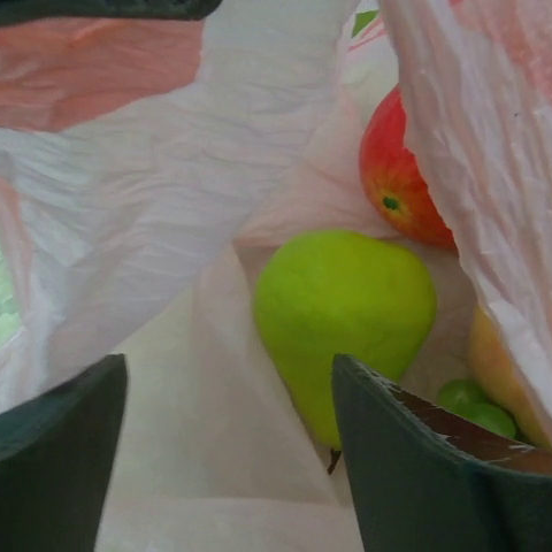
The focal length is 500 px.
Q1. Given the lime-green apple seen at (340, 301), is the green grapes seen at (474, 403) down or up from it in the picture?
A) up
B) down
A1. B) down

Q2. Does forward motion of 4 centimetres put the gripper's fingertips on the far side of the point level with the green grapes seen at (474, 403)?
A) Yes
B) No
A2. A) Yes

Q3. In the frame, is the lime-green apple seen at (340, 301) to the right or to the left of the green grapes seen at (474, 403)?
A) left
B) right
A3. A) left

